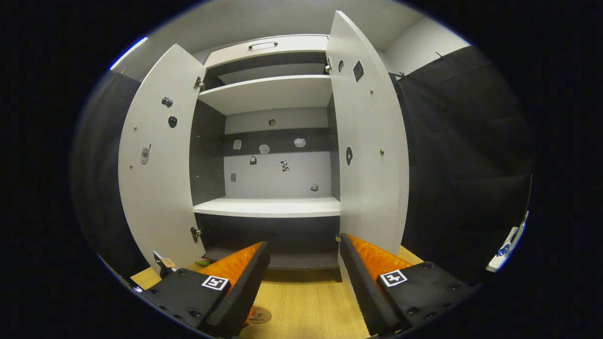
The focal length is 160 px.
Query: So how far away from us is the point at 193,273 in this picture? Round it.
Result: ~2 inches.
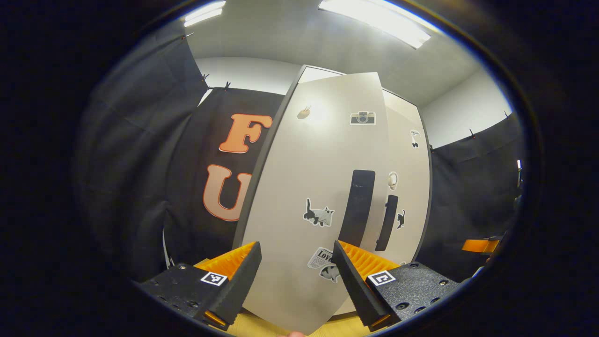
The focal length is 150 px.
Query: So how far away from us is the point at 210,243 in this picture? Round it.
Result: ~26 inches.
